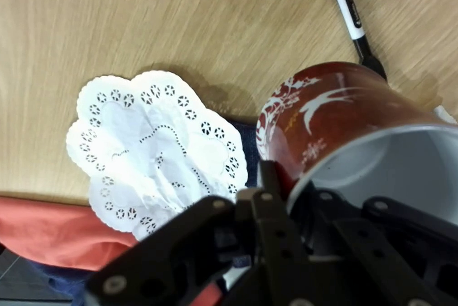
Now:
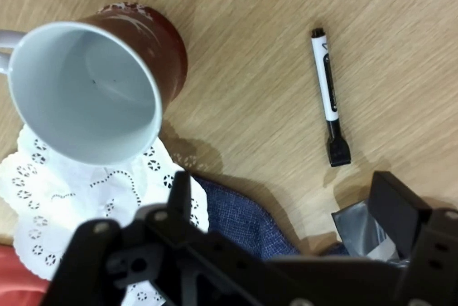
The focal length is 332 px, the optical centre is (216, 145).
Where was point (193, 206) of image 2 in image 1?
[231, 148]
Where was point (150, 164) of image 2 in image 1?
[187, 114]
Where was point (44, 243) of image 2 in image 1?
[113, 200]
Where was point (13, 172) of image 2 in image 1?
[79, 138]
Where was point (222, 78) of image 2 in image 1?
[239, 16]
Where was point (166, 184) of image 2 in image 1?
[204, 131]
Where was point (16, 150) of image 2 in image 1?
[77, 118]
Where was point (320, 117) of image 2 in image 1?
[346, 38]
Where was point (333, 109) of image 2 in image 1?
[356, 26]
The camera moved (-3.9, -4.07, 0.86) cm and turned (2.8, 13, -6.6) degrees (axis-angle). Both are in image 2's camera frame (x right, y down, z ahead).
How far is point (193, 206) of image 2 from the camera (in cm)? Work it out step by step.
Match in image 1: (231, 148)
Lens distortion: small
Without the rotation = (231, 148) rotated by (-2.8, -13, 6.6) degrees = (154, 162)
Parallax in y = 162 - 206 = -44 px
Pixels from centre = 162 - 145 = 17 px
Depth = (focal length * move down - pixels from centre * move ahead) / parallax = (332 * (-4.07) - 17 * 0.86) / (-44) = (-1351.24 - 14.62) / (-44) = -1365.86 / (-44) = 31.0 cm
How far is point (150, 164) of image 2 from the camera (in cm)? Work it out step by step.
Match in image 1: (187, 114)
Lens distortion: small
Without the rotation = (187, 114) rotated by (-2.8, -13, 6.6) degrees = (112, 122)
Parallax in y = 122 - 164 = -42 px
Pixels from centre = 122 - 145 = -23 px
Depth = (focal length * move down - pixels from centre * move ahead) / parallax = (332 * (-4.07) - (-23) * 0.86) / (-42) = (-1351.24 - (-19.78)) / (-42) = -1331.46 / (-42) = 31.7 cm
